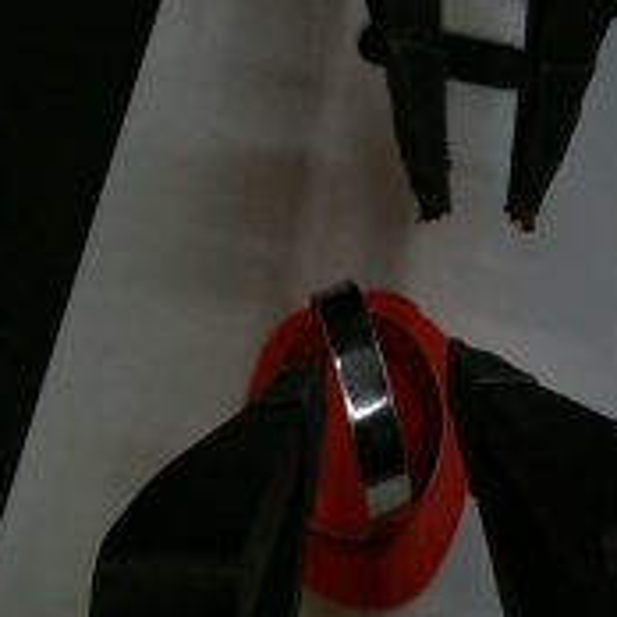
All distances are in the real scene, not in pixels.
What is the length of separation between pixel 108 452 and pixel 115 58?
0.457ft

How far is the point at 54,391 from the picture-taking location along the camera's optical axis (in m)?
0.22

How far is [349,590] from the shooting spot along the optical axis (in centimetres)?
17.8

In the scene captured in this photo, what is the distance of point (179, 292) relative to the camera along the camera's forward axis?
0.23m

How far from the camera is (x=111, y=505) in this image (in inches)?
8.16

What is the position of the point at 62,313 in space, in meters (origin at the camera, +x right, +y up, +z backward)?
(-0.098, -0.002, -0.230)

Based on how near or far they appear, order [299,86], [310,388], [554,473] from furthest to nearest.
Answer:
1. [299,86]
2. [310,388]
3. [554,473]

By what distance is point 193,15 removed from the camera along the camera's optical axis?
10.73 inches

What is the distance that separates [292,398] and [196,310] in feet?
0.40

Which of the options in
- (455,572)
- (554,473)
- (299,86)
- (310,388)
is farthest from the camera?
(299,86)

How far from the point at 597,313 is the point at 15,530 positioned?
0.23 meters

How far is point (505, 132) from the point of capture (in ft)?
0.81

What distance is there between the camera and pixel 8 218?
24.4cm

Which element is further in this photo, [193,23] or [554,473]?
[193,23]

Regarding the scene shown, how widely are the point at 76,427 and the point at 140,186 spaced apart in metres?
0.08

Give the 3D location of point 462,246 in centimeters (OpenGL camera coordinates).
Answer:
(6.5, 2.0, -23.0)

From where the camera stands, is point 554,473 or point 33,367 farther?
point 33,367

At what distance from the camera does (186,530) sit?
3.01 inches

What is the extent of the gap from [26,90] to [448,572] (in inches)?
9.46

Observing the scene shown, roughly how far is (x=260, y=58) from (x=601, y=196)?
6.39 inches

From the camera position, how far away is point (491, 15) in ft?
0.87

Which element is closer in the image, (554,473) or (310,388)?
(554,473)

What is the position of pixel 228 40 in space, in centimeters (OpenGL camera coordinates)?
(-3.7, 9.5, -26.7)
